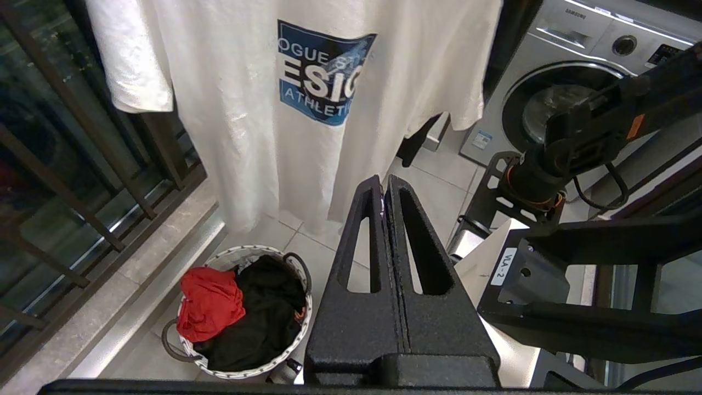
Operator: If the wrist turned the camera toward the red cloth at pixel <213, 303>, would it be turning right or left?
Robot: left
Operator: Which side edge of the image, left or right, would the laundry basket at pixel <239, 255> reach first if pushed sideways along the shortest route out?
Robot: left
